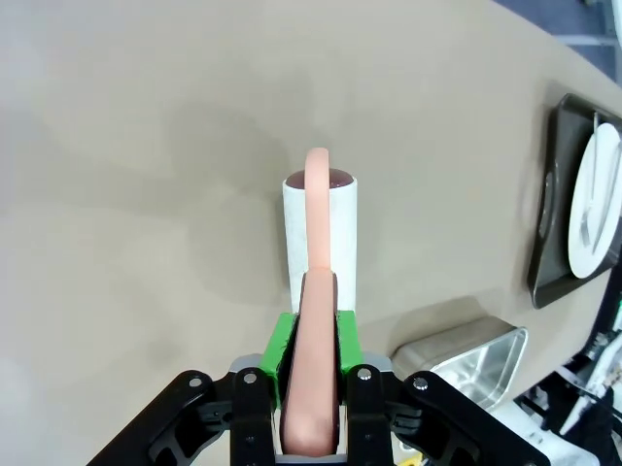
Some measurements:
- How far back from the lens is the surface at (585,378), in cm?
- 129.5 centimetres
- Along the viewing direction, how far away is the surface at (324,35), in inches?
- 8.9 inches
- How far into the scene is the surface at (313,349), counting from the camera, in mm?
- 123 millimetres
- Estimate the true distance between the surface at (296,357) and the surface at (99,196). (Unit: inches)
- 6.7 inches
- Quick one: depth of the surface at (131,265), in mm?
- 221 millimetres
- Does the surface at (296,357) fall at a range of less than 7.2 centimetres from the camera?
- no
